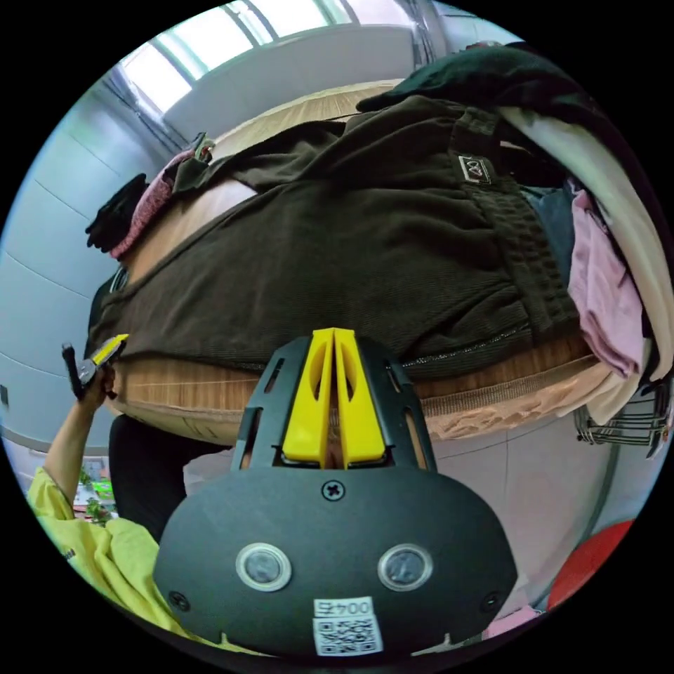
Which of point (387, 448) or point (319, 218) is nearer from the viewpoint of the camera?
point (387, 448)

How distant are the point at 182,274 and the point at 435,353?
413 mm

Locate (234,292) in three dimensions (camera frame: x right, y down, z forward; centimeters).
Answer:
(-13.3, -6.4, 22.4)

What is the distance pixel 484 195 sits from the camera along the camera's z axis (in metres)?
0.145

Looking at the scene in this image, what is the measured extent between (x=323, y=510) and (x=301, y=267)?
0.678ft

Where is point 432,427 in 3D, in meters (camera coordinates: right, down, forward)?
(0.087, 0.079, 0.161)

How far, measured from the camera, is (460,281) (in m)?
0.151

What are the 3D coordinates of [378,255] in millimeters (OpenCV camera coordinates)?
(38, -86, 180)

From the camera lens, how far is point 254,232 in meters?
0.238

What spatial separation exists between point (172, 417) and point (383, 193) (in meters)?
0.445

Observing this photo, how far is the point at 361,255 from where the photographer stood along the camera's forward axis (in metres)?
0.186

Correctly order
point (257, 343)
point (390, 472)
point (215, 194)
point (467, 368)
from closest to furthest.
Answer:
point (390, 472)
point (467, 368)
point (257, 343)
point (215, 194)

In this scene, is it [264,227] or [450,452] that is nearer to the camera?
[264,227]

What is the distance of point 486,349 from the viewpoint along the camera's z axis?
0.131 metres

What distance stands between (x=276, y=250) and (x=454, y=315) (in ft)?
0.672

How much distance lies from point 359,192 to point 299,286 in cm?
15.0

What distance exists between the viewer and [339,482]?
0.047 meters

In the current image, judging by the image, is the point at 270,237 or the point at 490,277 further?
the point at 270,237

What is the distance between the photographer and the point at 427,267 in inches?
6.39

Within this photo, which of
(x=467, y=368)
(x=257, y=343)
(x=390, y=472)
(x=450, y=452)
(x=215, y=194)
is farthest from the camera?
(x=450, y=452)

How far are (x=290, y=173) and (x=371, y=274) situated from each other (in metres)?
0.268

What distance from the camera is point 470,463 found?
1.866 ft

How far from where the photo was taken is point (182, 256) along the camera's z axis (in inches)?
11.56
